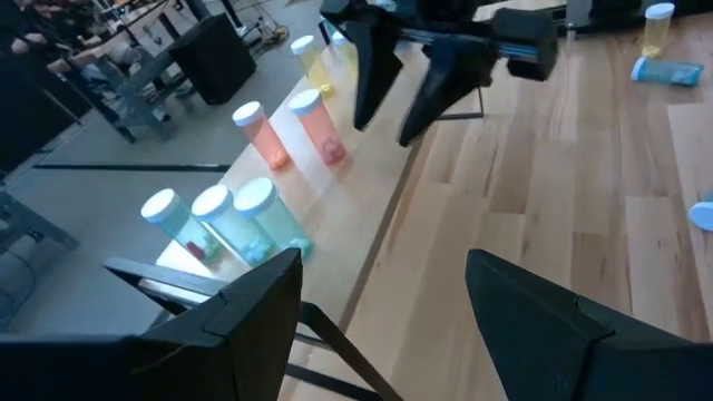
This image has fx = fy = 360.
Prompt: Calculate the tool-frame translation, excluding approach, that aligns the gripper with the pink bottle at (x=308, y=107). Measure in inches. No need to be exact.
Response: 2 in left, 1 in up.

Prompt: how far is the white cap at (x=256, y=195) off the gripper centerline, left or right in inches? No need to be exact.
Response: 3 in left.

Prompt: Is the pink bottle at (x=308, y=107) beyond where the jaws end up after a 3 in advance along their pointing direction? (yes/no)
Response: Yes.

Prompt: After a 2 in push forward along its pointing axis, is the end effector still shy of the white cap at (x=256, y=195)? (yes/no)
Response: Yes.

